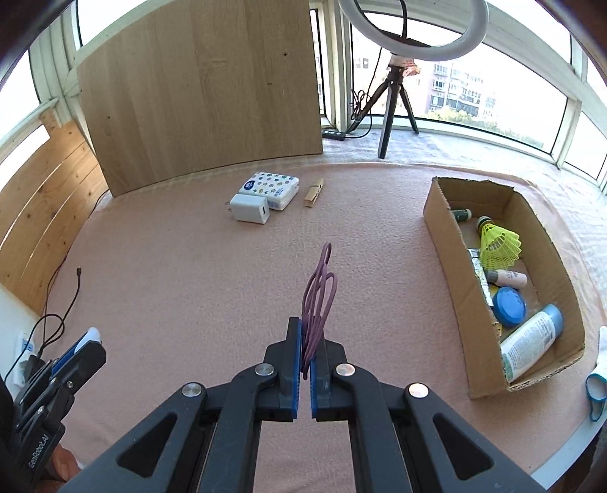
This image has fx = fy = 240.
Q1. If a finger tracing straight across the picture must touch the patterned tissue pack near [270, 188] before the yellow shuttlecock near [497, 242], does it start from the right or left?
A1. left

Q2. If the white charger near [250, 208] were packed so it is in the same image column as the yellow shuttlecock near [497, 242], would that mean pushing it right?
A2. yes

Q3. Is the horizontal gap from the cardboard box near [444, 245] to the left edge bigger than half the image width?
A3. yes

